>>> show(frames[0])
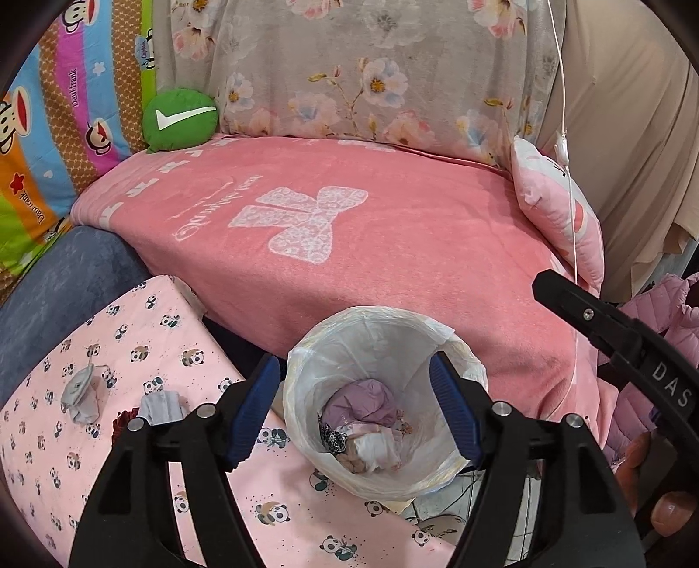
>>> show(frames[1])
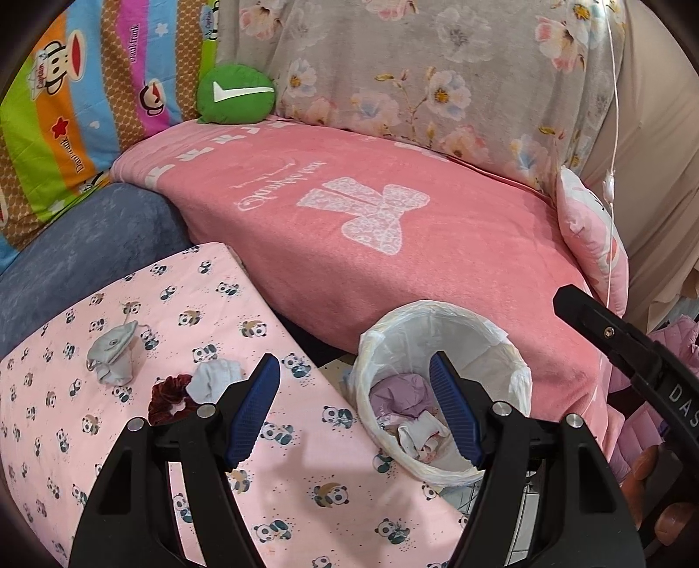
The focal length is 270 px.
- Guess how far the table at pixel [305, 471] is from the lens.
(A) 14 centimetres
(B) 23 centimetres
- B
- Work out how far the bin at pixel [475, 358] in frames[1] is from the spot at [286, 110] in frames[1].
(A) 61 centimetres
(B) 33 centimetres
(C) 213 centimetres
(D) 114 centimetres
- D
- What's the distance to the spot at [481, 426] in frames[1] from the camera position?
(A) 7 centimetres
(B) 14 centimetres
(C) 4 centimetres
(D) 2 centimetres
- A
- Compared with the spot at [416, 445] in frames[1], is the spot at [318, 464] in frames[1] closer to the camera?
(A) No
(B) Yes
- B
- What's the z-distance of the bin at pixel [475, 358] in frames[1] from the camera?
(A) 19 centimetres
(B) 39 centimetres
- B
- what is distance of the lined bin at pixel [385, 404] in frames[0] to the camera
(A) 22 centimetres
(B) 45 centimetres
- B
